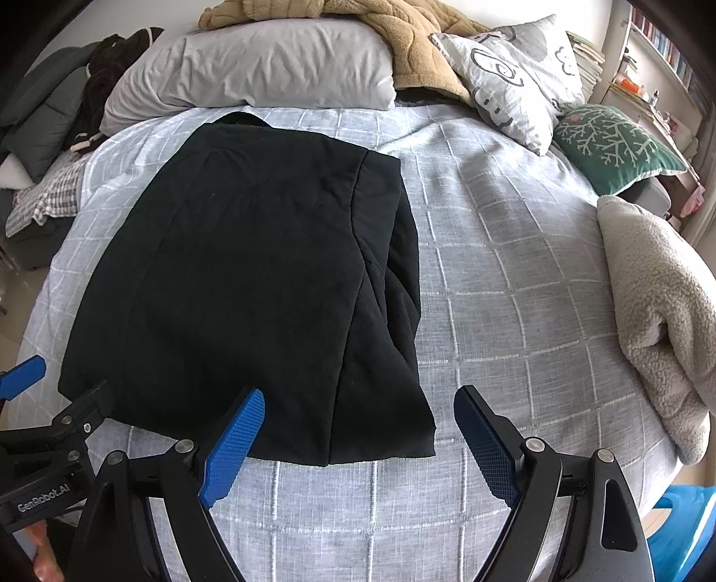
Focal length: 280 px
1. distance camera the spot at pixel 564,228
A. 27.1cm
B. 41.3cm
A
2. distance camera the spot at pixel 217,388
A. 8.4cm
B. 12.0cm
B
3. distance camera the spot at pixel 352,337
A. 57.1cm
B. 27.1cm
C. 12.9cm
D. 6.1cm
C
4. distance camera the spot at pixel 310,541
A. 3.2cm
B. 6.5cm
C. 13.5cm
C
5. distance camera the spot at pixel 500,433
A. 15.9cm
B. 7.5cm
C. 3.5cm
B
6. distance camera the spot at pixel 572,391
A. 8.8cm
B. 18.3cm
B
